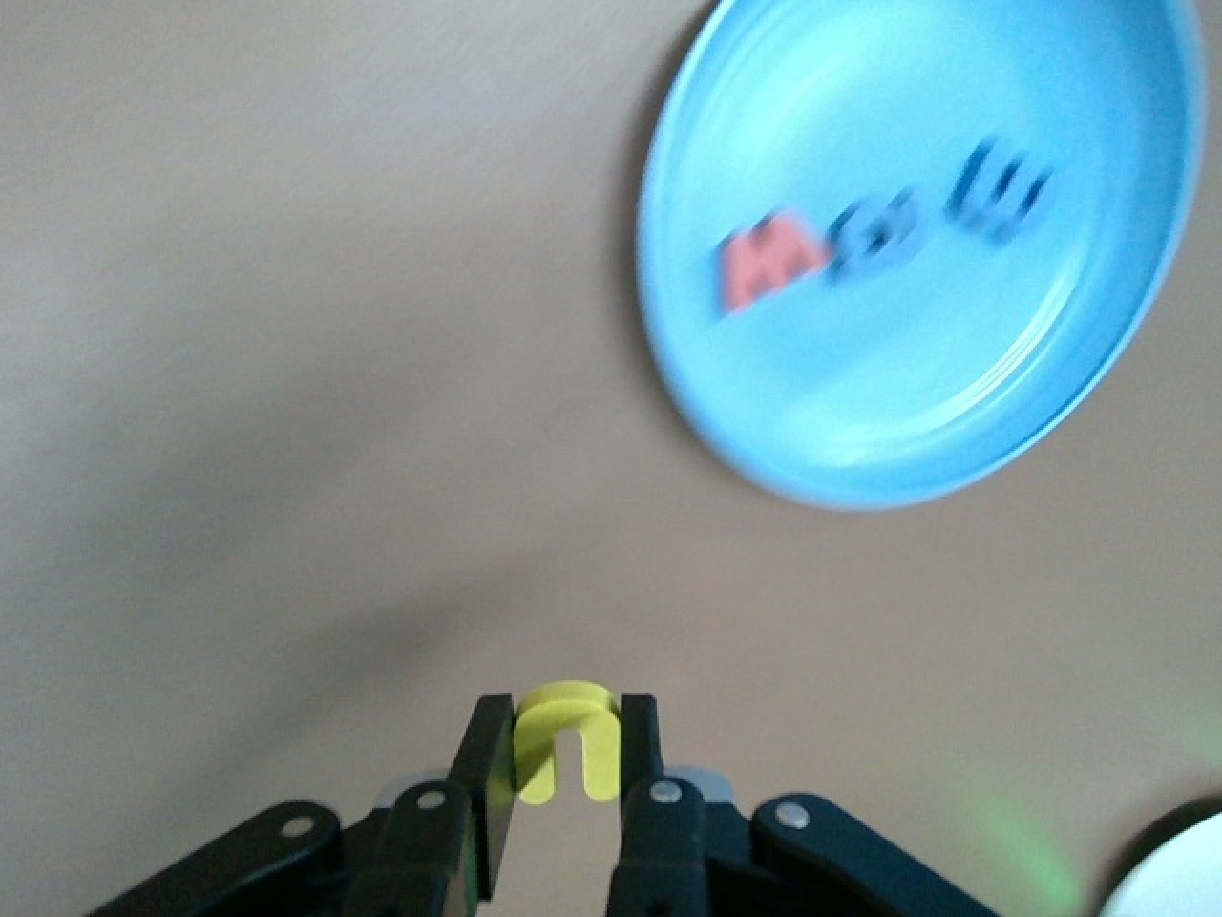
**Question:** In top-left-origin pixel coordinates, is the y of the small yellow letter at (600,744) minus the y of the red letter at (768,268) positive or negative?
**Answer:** positive

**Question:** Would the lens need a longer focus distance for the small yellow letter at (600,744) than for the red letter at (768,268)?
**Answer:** no

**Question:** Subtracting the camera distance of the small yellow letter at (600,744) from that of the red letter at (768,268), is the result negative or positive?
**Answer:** positive

